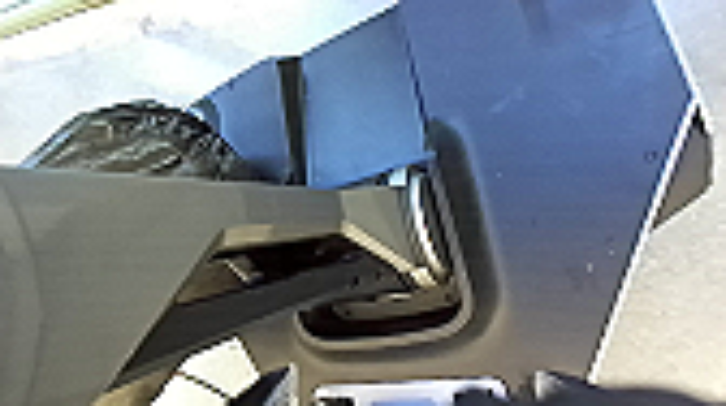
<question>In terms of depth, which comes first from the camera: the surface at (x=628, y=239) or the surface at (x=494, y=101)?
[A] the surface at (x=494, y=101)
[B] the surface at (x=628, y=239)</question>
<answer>[B]</answer>
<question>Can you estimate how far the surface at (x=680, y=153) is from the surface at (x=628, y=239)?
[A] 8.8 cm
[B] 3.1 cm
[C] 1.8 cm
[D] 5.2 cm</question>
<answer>[A]</answer>
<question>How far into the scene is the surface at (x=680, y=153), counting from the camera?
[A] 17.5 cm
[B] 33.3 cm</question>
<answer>[B]</answer>
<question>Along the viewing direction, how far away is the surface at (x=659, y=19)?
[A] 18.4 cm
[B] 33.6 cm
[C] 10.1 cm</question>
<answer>[B]</answer>
